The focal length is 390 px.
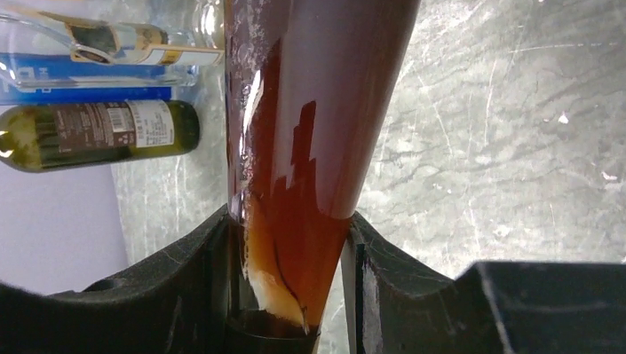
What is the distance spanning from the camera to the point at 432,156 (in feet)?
0.858

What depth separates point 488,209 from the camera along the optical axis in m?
0.240

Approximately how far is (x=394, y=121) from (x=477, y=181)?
7.2cm

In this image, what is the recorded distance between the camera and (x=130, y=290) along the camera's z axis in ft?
0.217

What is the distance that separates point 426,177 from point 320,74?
0.631ft

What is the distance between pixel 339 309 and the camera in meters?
0.356

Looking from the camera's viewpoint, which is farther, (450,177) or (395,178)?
(395,178)

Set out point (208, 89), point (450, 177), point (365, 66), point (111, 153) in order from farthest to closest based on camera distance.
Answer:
point (208, 89), point (111, 153), point (450, 177), point (365, 66)

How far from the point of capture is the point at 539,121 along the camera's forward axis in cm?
21.1

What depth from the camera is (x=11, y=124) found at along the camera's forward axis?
1.243 feet

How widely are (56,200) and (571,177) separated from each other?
866mm

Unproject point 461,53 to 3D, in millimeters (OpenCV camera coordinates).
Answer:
(91, -76, 236)

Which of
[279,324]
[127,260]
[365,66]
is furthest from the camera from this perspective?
[127,260]

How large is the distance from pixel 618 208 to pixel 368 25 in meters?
0.179

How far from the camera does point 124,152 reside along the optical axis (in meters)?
0.440

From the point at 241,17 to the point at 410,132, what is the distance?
0.647ft

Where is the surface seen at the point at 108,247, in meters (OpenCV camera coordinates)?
(-0.443, 0.152, 0.827)

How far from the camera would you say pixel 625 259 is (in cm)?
19.4

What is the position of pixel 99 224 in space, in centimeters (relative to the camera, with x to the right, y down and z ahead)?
(-45.8, 10.1, 81.9)

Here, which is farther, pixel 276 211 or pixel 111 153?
pixel 111 153

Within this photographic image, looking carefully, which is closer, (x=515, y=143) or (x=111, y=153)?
(x=515, y=143)

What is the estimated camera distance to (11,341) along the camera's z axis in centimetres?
3.7

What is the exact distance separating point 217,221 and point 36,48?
354 mm
